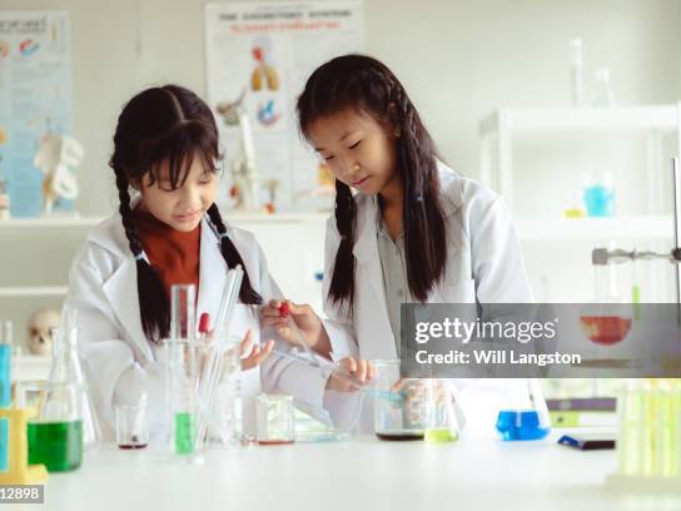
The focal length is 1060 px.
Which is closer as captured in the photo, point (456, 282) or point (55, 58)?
point (456, 282)

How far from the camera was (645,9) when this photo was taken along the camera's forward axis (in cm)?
427

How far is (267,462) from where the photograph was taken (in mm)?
1420

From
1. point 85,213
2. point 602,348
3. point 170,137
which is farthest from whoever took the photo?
point 85,213

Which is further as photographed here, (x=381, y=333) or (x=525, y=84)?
(x=525, y=84)

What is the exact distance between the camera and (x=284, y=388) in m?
1.87

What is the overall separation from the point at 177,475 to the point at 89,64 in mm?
3160

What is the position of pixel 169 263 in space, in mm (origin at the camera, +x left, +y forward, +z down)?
(311, 1923, 15)

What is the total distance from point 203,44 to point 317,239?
2.97 ft

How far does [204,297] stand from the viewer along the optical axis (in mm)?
1889

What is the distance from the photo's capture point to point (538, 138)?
4.25 metres

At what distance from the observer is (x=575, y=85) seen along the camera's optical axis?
12.9 ft

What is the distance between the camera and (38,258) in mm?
4127

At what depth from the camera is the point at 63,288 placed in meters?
3.82

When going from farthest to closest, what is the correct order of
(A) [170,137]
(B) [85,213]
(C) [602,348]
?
(B) [85,213], (C) [602,348], (A) [170,137]

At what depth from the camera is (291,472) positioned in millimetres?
1334

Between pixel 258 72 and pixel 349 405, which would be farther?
pixel 258 72

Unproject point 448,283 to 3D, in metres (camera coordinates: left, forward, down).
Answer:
(-0.21, 2.04, 0.05)

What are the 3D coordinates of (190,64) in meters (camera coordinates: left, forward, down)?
(0.60, 4.20, -0.76)

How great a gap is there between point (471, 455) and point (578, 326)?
8.40 feet

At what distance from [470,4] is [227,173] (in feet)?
3.91

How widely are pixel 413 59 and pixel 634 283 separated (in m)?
1.24

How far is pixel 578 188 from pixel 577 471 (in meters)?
3.05
